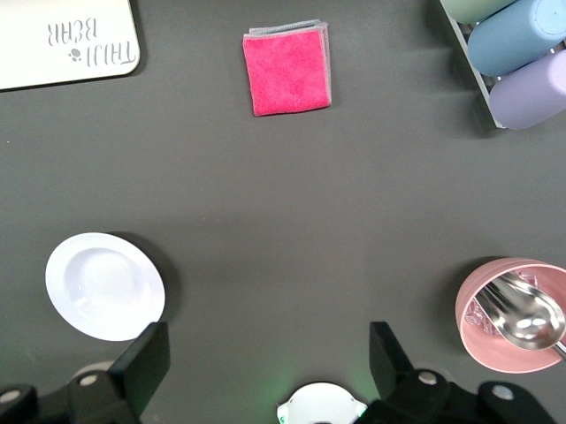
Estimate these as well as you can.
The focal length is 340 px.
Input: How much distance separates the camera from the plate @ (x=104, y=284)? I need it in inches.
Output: approximately 25.1 in
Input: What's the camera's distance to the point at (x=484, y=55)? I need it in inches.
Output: approximately 17.3 in
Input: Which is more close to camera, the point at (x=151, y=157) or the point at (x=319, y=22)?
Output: the point at (x=319, y=22)
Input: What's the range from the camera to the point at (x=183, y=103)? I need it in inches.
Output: approximately 21.5 in
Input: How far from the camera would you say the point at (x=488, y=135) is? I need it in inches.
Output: approximately 20.9 in
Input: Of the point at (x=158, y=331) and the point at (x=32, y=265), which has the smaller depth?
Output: the point at (x=158, y=331)
